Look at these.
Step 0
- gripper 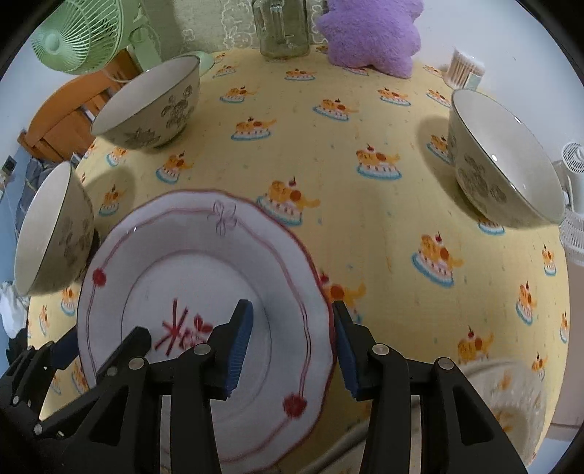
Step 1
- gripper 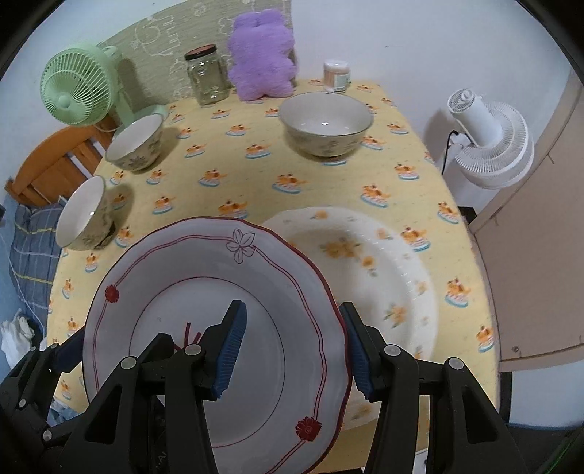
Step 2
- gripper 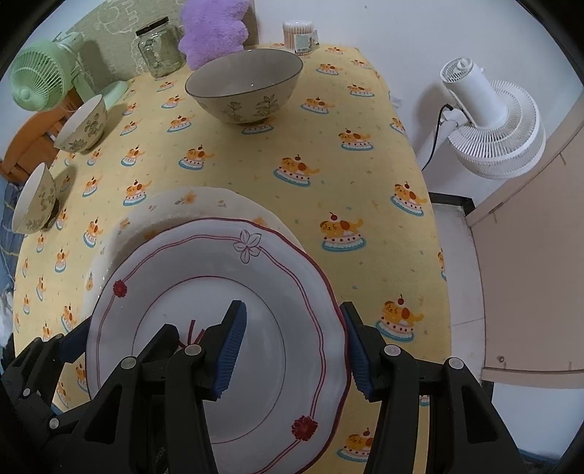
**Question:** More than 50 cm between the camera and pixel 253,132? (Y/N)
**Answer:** N

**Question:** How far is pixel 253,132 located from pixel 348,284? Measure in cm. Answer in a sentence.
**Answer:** The straight-line distance between pixel 253,132 and pixel 348,284 is 19.2 cm.

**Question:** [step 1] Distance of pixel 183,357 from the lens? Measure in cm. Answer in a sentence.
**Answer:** Along the camera's viewing axis, pixel 183,357 is 7.0 cm out.

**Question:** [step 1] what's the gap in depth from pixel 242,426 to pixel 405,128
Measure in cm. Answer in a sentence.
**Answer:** The difference in camera distance, pixel 405,128 minus pixel 242,426, is 23.9 cm.

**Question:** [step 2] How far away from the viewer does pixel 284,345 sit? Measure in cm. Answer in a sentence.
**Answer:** From the lens, pixel 284,345 is about 11.8 cm away.

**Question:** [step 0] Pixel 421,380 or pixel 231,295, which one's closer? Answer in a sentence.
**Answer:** For pixel 231,295 versus pixel 421,380, closer to the camera is pixel 421,380.

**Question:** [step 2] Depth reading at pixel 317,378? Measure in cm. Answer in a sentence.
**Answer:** The camera sees pixel 317,378 at a depth of 9.2 cm.

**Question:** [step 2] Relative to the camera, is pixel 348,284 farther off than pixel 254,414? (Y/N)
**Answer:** Y

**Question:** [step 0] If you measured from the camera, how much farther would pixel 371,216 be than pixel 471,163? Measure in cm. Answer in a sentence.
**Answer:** Relative to the camera, pixel 371,216 is deeper than pixel 471,163 by 5.0 cm.

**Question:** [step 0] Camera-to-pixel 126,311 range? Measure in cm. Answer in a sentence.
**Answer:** Seen from the camera, pixel 126,311 lies at a depth of 12.8 cm.

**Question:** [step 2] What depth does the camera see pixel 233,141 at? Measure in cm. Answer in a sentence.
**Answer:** Judging by eye, pixel 233,141 is 22.7 cm from the camera.

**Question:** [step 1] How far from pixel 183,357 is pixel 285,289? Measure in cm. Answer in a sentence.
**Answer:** Pixel 285,289 and pixel 183,357 are 6.3 cm apart.

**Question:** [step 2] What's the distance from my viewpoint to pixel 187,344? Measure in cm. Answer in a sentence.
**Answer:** Pixel 187,344 has a depth from the camera of 12.5 cm.

